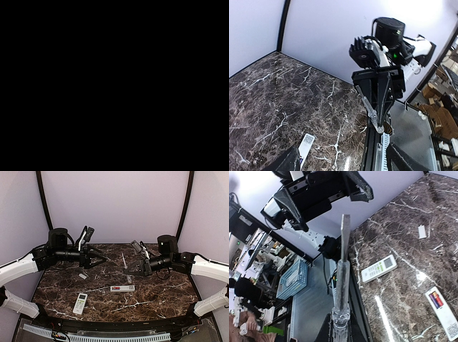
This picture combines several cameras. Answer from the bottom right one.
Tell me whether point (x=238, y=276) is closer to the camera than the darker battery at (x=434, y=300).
no

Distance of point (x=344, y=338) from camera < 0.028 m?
no

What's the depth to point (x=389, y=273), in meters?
Approximately 0.395 m.

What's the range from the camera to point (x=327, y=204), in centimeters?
About 18.4 cm.

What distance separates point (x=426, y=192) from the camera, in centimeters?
43.9 cm.

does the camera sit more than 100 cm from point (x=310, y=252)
no

